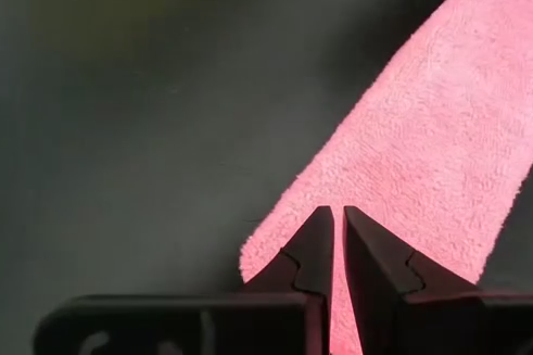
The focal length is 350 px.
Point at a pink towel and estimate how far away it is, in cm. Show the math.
Pixel: (423, 160)
Edges: (373, 84), (513, 197)
Size in the image = √((513 - 373)² + (197 - 84)²) = 180 px
Actual size ≈ 9.8 cm
Depth = focal length · actual size / size in the image = 350 · 9.8 / 180 = 19.1 cm
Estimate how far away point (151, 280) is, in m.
0.154
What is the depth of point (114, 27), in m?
0.184
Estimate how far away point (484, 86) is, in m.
0.202
